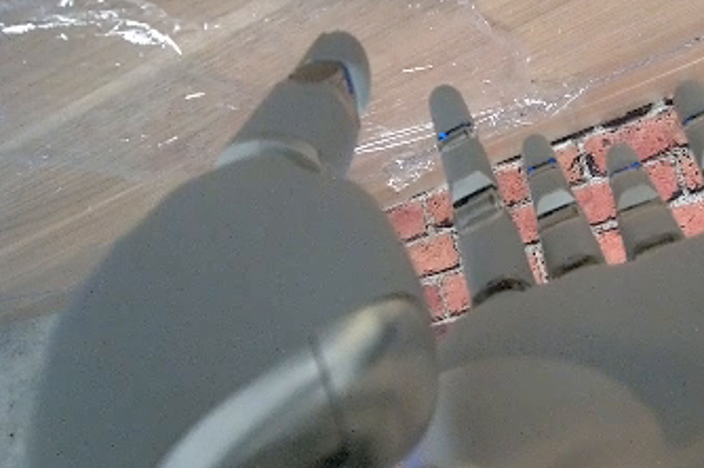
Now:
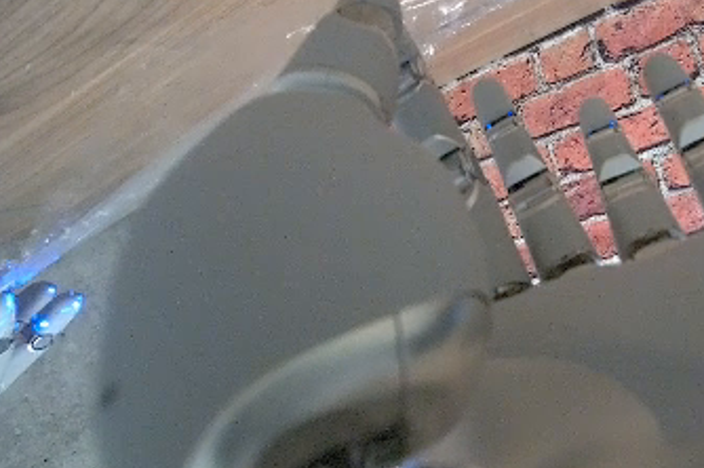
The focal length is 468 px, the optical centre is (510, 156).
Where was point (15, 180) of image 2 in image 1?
[3, 278]
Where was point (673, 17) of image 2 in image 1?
[656, 139]
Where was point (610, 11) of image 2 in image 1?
[598, 129]
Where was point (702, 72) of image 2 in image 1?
[685, 192]
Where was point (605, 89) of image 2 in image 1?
[593, 201]
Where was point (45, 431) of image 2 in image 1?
out of view
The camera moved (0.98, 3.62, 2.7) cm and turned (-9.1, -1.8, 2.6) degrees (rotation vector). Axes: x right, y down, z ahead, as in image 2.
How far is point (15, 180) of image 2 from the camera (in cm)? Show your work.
Match in image 1: (3, 278)
Lens distortion: small, but non-square pixels can throw off triangulation
Depth by eye ≈ 47.1 cm
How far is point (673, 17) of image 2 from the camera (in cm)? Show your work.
Match in image 1: (656, 139)
Lens distortion: small, but non-square pixels can throw off triangulation
Depth by eye ≈ 69.6 cm
